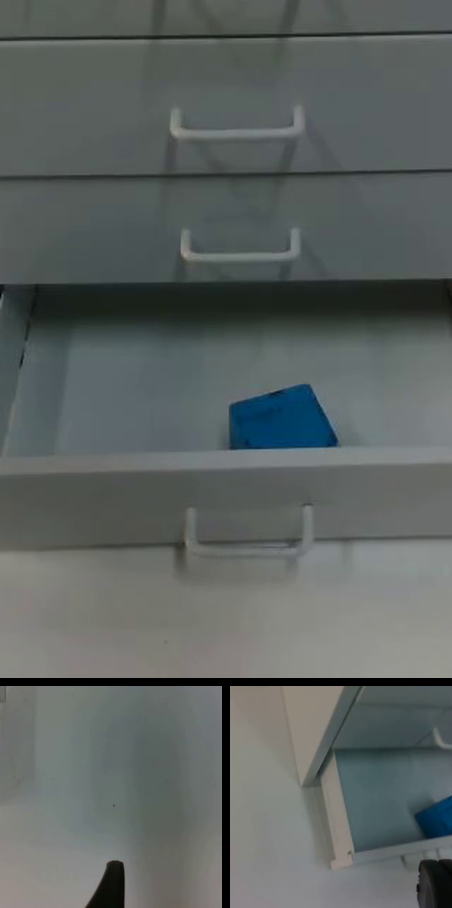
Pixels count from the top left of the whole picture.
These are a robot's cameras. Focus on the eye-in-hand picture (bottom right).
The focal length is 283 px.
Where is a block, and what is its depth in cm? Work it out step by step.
Pixel: (444, 817)
Endpoints: (436, 803), (451, 834)
Size in pixels = sqrt((451 - 436)**2 + (834 - 803)**2) = 34 px
Real size ~ 4.9 cm
Depth = focal length * real size / size in pixels = 283 * 4.9 / 34 = 40.8 cm
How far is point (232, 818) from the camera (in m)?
0.372
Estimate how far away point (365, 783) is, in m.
0.442
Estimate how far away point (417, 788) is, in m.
0.479
